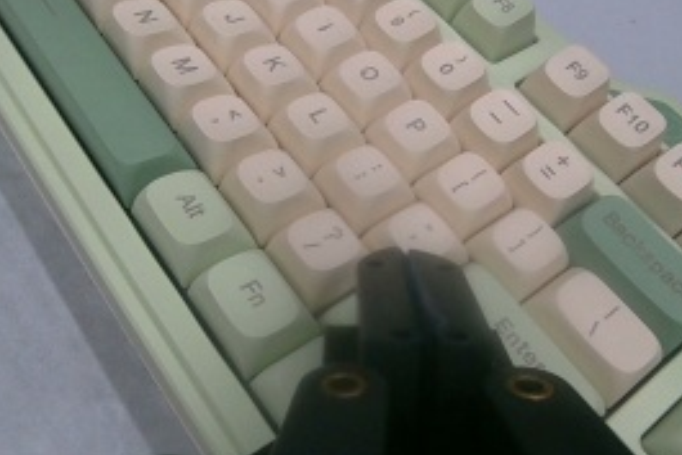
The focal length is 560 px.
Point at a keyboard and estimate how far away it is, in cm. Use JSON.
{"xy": [268, 124], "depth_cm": 13.1}
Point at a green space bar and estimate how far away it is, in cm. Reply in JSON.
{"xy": [127, 140], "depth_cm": 11.9}
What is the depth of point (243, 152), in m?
0.122
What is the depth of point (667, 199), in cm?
13.1
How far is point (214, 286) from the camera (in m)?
0.106
